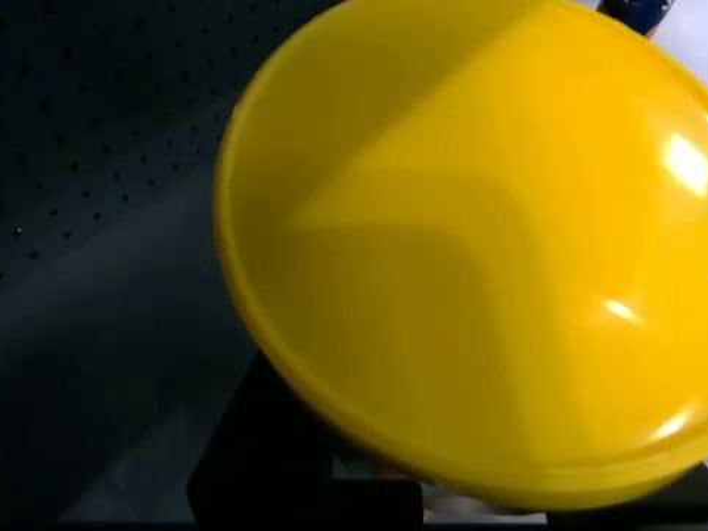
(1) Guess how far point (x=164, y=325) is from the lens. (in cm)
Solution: 34.9 cm
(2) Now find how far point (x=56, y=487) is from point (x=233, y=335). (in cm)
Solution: 13.3 cm
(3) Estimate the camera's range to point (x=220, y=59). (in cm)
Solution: 40.1 cm
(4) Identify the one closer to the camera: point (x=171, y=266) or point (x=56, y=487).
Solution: Point (x=56, y=487)
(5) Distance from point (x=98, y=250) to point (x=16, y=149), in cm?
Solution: 9.2 cm
